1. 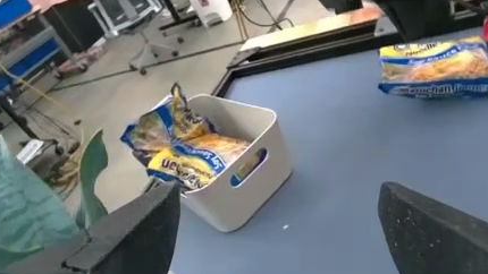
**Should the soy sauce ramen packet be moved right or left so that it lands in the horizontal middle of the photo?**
left

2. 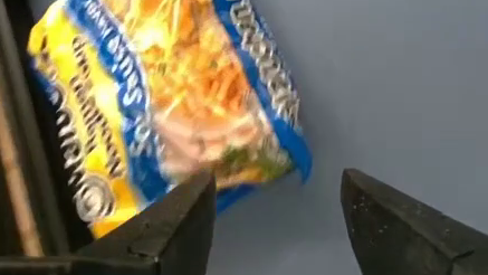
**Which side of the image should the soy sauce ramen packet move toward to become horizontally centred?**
right

